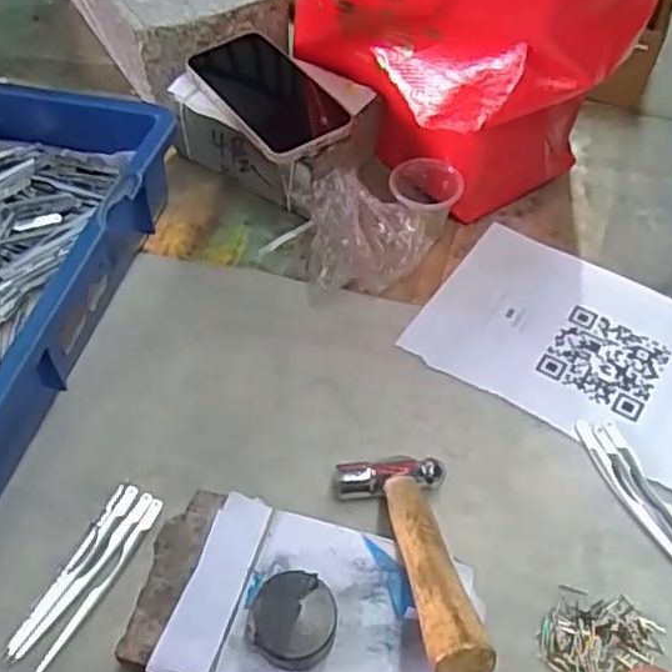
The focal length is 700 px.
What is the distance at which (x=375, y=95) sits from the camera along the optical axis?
541 millimetres

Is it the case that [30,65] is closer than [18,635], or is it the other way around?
[18,635]

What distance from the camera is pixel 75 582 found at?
0.38 meters

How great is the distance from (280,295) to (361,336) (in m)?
0.07

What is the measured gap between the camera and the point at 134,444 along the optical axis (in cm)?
42.8

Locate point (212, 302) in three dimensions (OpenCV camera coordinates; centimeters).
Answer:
(-8.6, -2.3, 48.8)

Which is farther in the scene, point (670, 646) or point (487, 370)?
point (487, 370)

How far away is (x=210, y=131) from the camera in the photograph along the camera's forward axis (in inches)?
21.00

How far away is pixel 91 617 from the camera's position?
14.46 inches

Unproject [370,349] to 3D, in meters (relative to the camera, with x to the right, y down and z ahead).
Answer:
(0.023, 0.009, 0.473)

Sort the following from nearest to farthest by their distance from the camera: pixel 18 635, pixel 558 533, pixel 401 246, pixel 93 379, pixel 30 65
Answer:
1. pixel 18 635
2. pixel 558 533
3. pixel 93 379
4. pixel 401 246
5. pixel 30 65

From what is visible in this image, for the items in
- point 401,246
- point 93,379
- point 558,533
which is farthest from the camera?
point 401,246

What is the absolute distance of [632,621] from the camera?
37.5 centimetres

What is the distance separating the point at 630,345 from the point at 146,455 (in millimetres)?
322

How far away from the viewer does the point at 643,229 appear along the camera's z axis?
54.7cm

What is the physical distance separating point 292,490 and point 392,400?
0.09 metres

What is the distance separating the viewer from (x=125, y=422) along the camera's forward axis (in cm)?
43.5

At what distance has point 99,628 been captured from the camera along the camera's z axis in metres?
0.36

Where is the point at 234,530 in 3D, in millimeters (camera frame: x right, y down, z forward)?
(-52, 99, 357)

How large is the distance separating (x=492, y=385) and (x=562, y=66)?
20.5cm

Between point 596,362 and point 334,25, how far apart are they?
0.969 ft

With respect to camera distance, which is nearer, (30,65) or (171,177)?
(171,177)

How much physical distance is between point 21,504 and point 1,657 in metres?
0.08
